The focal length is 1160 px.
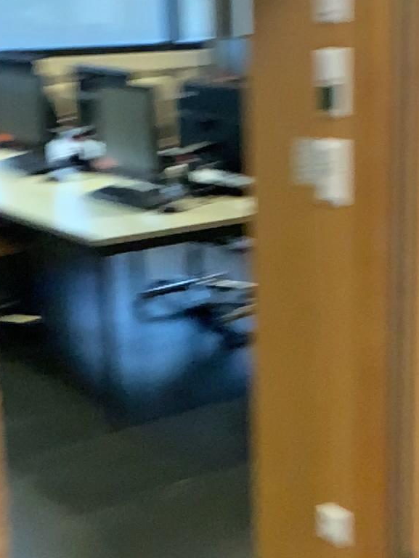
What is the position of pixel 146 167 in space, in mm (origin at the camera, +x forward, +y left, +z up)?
(4614, 249, 437)

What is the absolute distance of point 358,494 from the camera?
264 centimetres

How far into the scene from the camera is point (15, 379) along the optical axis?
4861 mm

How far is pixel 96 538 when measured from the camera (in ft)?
11.3

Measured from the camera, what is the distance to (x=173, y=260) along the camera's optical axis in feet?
15.2

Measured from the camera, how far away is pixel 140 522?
355 centimetres

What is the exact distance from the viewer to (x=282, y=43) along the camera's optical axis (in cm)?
261

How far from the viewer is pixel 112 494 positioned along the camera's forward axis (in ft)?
12.3

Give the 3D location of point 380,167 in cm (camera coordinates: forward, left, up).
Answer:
(237, -35, 23)

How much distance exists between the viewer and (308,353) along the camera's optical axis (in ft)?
8.98

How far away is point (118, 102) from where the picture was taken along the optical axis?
457cm

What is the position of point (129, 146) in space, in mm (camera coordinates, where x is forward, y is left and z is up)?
(4569, 309, 518)
